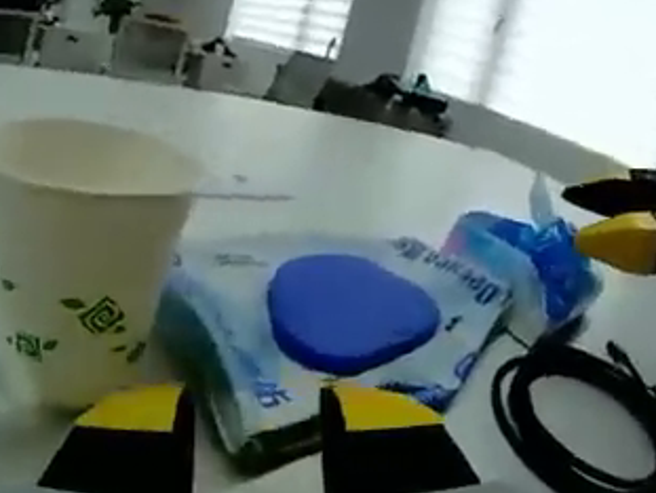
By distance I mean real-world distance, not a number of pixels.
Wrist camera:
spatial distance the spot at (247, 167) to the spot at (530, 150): 210.2 centimeters
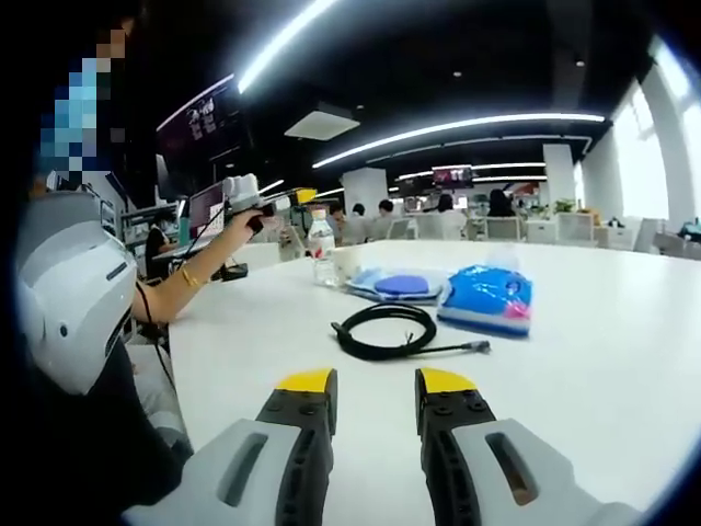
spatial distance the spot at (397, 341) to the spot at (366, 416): 12.4 centimeters
